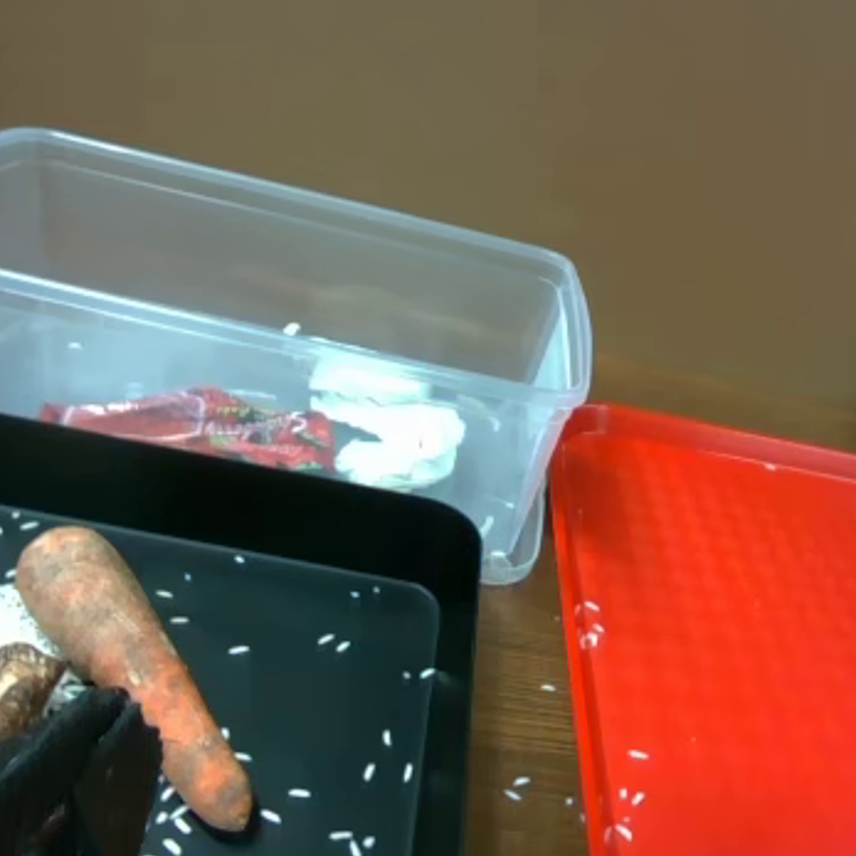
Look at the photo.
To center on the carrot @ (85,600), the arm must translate left.
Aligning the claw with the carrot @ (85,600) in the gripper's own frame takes 15.2 centimetres left and 9.1 centimetres down.
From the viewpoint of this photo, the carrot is 26.7 centimetres away.
